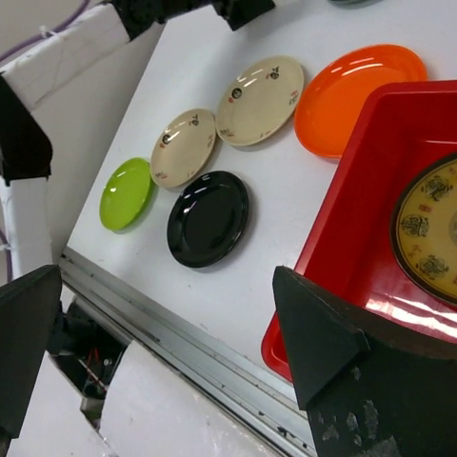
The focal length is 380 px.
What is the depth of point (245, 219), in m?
0.495
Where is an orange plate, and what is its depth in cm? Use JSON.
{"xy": [330, 104], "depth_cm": 47.5}
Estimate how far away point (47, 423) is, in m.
0.661
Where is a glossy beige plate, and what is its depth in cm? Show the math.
Position in the image: (259, 102)
Edges: (222, 139), (298, 62)
Span in pixels = √((298 − 222)² + (139 − 62)²) = 108 px
Real span ≈ 15.2 cm
Distance from the camera = focal length × real span / span in pixels = 380 × 15.2 / 108 = 53.5 cm
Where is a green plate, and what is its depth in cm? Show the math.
Position in the image: (126, 195)
Edges: (109, 229), (144, 159)
Span in pixels = √((144 − 109)² + (229 − 159)²) = 78 px
Real span ≈ 15.0 cm
Distance from the camera = focal length × real span / span in pixels = 380 × 15.0 / 78 = 73.1 cm
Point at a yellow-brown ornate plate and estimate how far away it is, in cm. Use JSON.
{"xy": [434, 216], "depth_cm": 33.8}
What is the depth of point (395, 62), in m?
0.429
